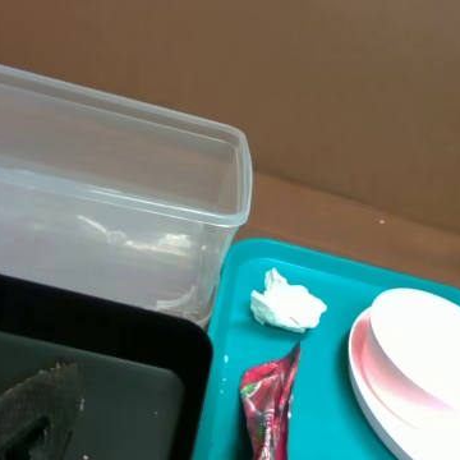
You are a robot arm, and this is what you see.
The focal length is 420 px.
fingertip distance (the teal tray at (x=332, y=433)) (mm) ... 212
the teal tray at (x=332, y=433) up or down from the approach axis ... down
